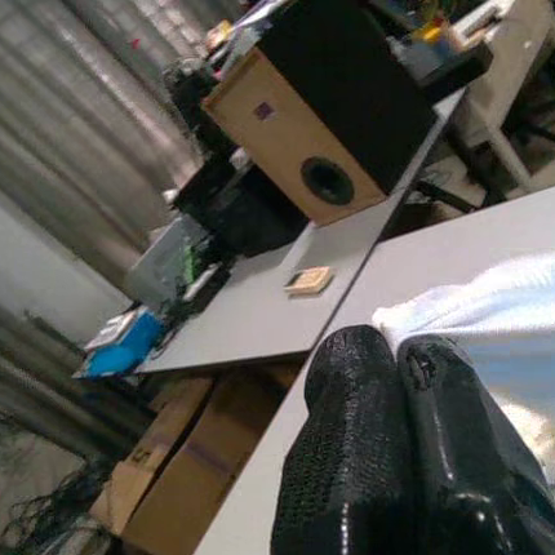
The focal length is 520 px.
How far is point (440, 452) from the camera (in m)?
0.061
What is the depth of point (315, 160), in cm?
91.8
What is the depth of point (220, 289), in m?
1.237
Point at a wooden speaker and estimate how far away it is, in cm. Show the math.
Pixel: (323, 109)
Edge pixels: (262, 37), (398, 178)
Apparent span = √((398 - 262)² + (178 - 37)²) = 196 px
True span ≈ 32.1 cm
Depth = focal length × true span / apparent span = 520 × 32.1 / 196 = 85.2 cm
